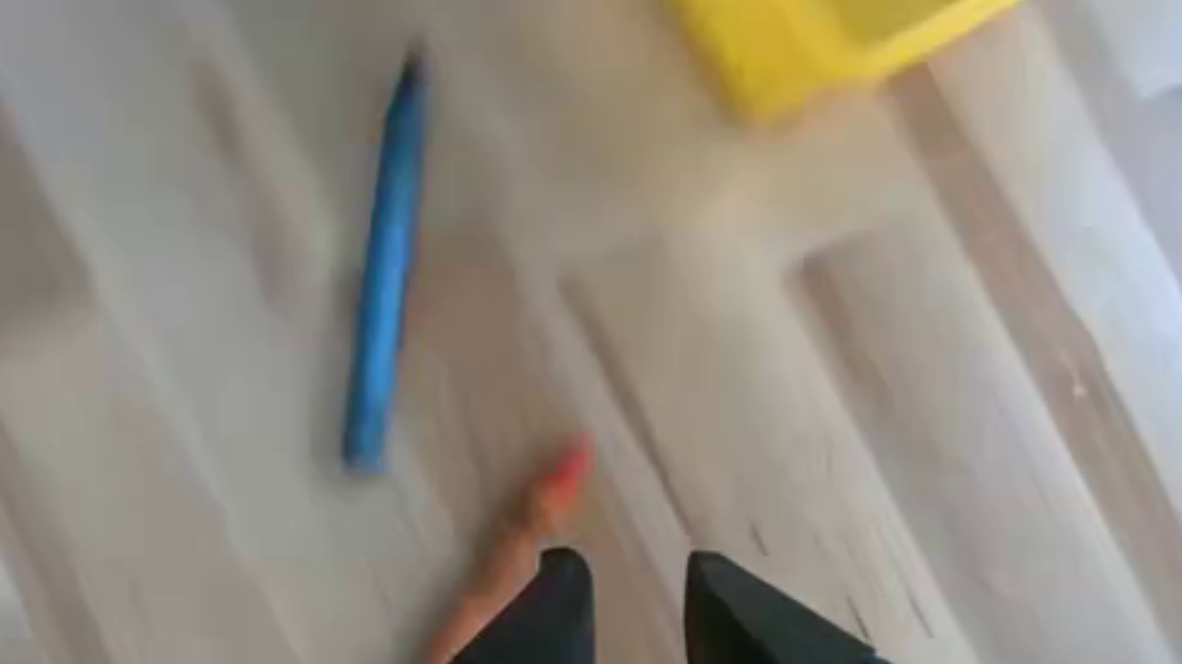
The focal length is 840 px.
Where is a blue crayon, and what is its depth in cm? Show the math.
Pixel: (382, 263)
Endpoints: (359, 475), (416, 49)
Size in the image = √((416 − 359)² + (475 − 49)²) = 430 px
Actual size ≈ 9.5 cm
Distance from the camera = focal length × actual size / size in the image = 840 × 9.5 / 430 = 18.6 cm
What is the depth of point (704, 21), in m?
0.182
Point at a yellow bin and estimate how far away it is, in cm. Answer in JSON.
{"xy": [827, 32], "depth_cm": 13.5}
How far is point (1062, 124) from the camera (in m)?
0.199
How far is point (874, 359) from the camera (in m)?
0.194
